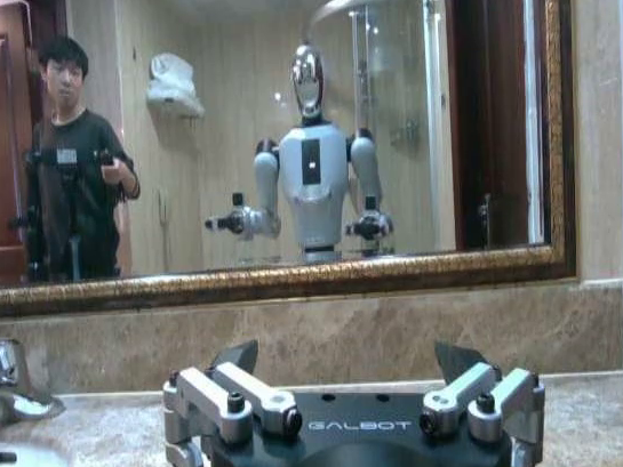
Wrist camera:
From where the picture was taken, the surface at (x=64, y=48) is about 1.74m away.
Looking through the camera, the surface at (x=604, y=135) is about 0.67m away.
In this image, the depth of the surface at (x=468, y=98) is roughly 1.73m.
Between the surface at (x=336, y=236) and the surface at (x=431, y=303), the lens is nearest to the surface at (x=431, y=303).
Of the surface at (x=439, y=37) and the surface at (x=517, y=346), the one nearer the lens is the surface at (x=517, y=346).
